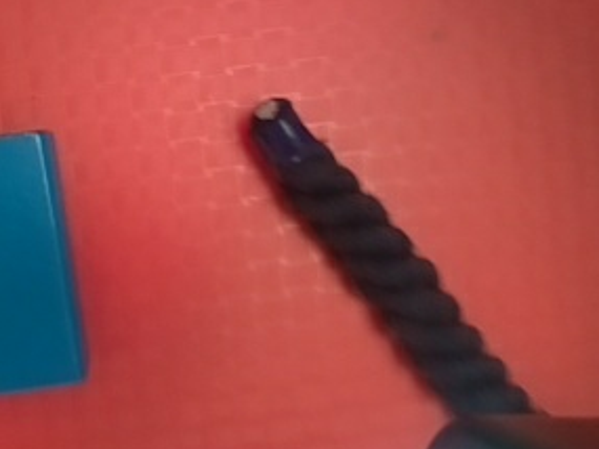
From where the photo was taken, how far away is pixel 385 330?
20.7cm

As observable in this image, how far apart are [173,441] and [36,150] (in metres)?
0.090

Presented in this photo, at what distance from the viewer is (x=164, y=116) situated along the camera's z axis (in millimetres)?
186

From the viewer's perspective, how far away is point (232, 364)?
196mm

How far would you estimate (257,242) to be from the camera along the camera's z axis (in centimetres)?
19.5

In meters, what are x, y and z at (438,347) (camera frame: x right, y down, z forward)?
(0.038, 0.034, 0.201)

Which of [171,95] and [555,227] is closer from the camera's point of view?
[171,95]

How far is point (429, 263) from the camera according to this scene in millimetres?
198

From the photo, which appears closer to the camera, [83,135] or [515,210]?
[83,135]

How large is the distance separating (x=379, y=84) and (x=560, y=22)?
57mm

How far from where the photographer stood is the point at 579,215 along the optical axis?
22.1 cm

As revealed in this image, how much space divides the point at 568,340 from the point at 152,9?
155mm

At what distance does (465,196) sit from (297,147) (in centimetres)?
5.6

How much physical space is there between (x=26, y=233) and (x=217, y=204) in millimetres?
53

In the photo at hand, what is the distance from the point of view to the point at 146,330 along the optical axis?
189mm

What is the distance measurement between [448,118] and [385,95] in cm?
1.9

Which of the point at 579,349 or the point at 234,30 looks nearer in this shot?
the point at 234,30

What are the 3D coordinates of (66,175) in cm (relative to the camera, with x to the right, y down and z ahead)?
(-6.2, -1.4, 18.0)

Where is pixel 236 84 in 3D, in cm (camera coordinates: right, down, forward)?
(-1.6, -3.8, 19.1)

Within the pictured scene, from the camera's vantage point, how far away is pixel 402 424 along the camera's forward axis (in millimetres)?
211

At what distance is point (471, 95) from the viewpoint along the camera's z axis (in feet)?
0.687
